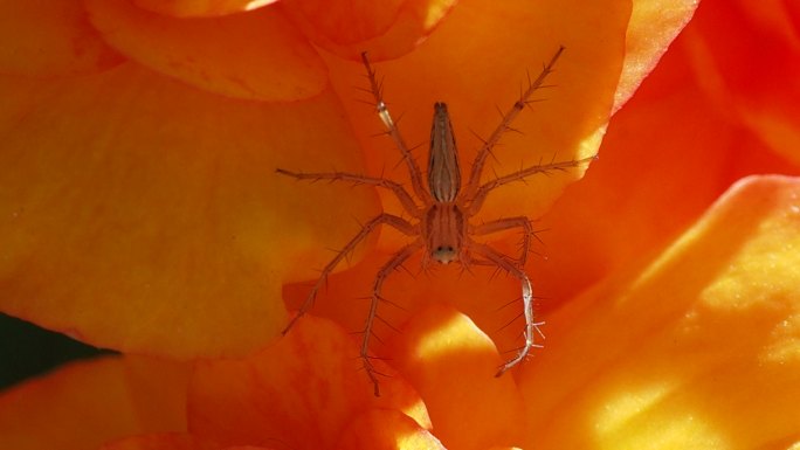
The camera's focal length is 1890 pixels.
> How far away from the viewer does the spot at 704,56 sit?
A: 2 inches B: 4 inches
B: 4 inches
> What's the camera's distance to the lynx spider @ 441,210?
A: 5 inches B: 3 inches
A: 5 inches
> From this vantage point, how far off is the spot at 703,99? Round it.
4 inches
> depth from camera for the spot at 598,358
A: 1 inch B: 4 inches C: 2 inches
B: 4 inches
